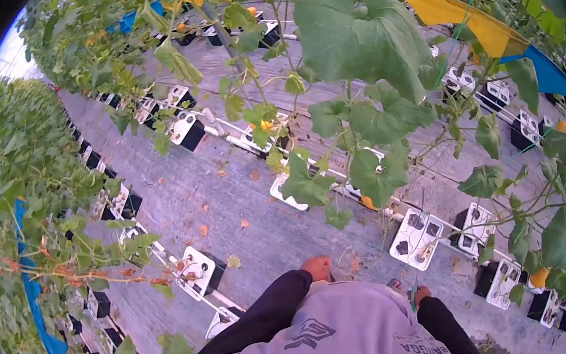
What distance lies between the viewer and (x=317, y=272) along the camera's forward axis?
633 mm

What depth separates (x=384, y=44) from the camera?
18.9 cm

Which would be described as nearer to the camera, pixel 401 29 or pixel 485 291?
pixel 401 29

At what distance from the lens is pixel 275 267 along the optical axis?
4.611ft

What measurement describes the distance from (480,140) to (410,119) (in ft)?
1.406

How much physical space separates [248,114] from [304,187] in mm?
419

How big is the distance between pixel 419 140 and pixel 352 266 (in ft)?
3.292

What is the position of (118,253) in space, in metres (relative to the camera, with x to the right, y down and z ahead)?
(-0.999, 0.410, 1.009)

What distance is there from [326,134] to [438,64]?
488 mm

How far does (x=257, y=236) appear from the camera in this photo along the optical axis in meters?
1.548

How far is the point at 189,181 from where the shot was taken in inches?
73.23

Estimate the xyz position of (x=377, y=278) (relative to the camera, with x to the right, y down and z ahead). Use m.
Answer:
(0.600, 0.647, 1.241)

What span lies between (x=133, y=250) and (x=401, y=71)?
4.738 ft

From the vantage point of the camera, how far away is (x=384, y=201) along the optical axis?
614 millimetres

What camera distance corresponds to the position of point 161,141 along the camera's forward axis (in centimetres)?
163.9

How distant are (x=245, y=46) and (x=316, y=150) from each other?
3.456 ft

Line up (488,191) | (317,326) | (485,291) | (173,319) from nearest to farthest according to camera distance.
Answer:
(317,326)
(488,191)
(485,291)
(173,319)

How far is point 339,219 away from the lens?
92.0cm

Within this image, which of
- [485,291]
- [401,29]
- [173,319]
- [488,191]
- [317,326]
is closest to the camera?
[401,29]

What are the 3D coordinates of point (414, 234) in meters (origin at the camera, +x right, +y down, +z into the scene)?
(0.731, 0.308, 1.061)

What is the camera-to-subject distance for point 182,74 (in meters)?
0.435

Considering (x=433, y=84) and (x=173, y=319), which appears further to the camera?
(x=173, y=319)
